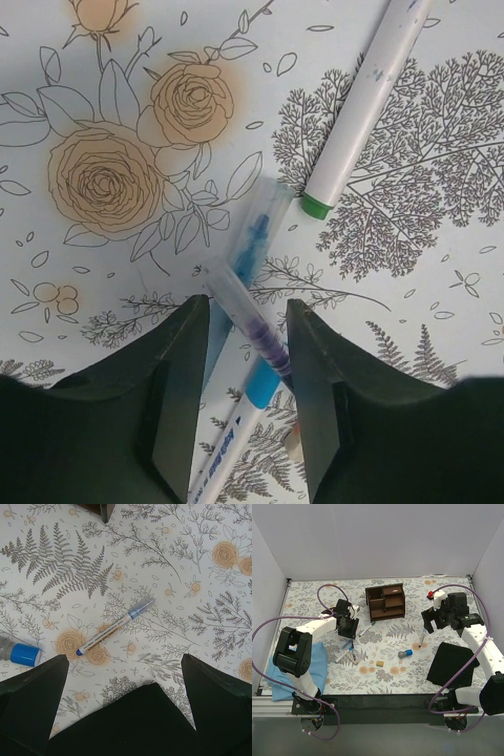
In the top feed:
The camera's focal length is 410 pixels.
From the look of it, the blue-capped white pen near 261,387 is 7.2 inches from the camera.
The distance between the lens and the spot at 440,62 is 5.6 inches.
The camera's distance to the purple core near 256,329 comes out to 6.4 inches.
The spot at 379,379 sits 3.0 inches from the camera.
